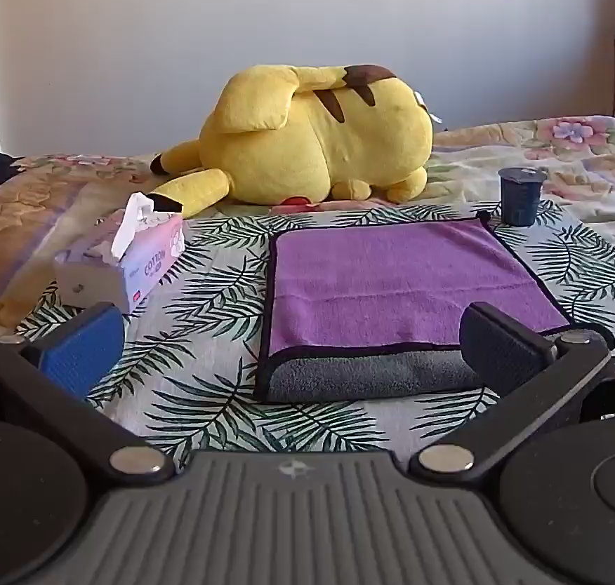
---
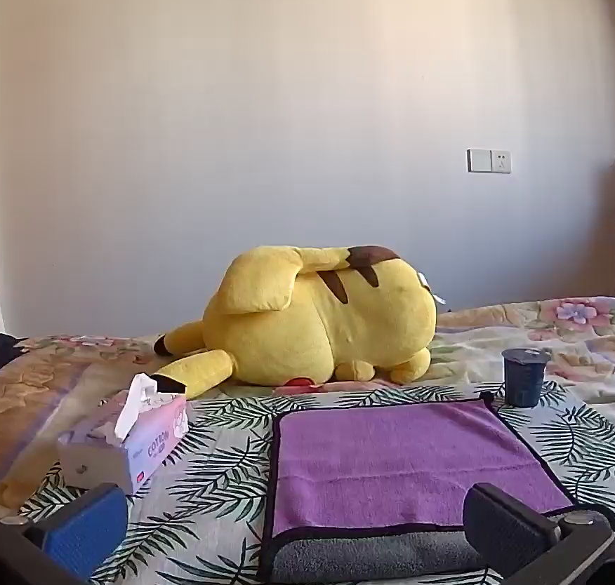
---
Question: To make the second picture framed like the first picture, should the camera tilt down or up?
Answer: Down

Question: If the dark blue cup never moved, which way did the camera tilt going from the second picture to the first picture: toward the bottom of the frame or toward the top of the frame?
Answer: Toward the bottom of the frame

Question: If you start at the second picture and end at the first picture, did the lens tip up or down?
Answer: Down

